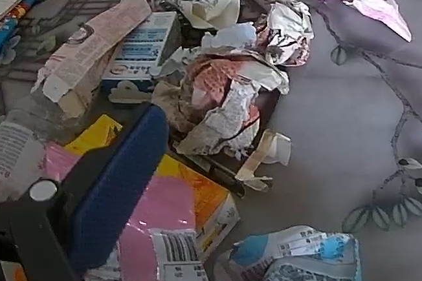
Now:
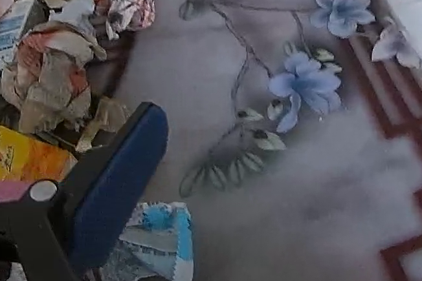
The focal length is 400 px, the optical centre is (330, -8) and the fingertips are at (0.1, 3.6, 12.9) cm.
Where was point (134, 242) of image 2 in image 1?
[307, 269]
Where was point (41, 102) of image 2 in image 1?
[213, 127]
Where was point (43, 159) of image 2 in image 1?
[195, 183]
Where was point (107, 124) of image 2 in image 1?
[273, 156]
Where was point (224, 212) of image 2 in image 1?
[388, 248]
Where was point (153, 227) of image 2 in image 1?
[323, 256]
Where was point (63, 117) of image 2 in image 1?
[227, 144]
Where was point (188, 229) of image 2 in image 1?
[358, 260]
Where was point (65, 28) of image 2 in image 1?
[251, 58]
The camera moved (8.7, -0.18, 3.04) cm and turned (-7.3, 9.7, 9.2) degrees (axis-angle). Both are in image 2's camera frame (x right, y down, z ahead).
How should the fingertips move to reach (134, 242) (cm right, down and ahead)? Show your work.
Match in image 1: (307, 269)
Lens distortion: too large to triangulate
Depth ~ 17.4 cm
Right of the camera ~ -11.2 cm
Down from the camera ~ 14.3 cm
From the fingertips = (right, down, depth) - fingertips = (-11.2, 14.3, 17.4) - (0.1, 3.6, 12.9) = (-11.3, 10.7, 4.5) cm
Would closing now pinch that exact spot? no
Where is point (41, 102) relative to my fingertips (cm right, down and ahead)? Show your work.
Match in image 1: (213, 127)
Lens distortion: too large to triangulate
Depth ~ 20.2 cm
Right of the camera ~ -18.8 cm
Down from the camera ~ 7.2 cm
From the fingertips = (right, down, depth) - fingertips = (-18.8, 7.2, 20.2) - (0.1, 3.6, 12.9) = (-18.9, 3.6, 7.3) cm
Would closing now pinch that exact spot? no
